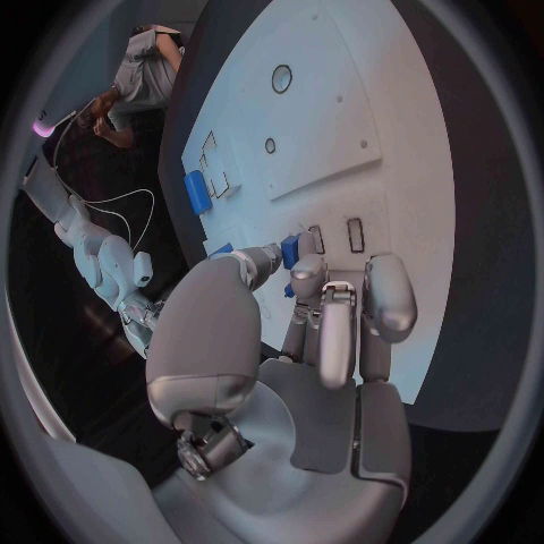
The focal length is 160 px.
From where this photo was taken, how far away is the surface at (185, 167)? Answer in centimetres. It's roughly 26.3 centimetres from the lens.
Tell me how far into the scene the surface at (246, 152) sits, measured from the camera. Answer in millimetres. 156 millimetres, roughly.
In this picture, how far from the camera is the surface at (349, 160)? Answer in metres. Close to 0.093 metres.
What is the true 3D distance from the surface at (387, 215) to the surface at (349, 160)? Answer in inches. roughly 1.7 inches
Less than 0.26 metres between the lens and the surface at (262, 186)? Yes
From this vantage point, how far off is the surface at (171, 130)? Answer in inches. It's about 10.3 inches away.
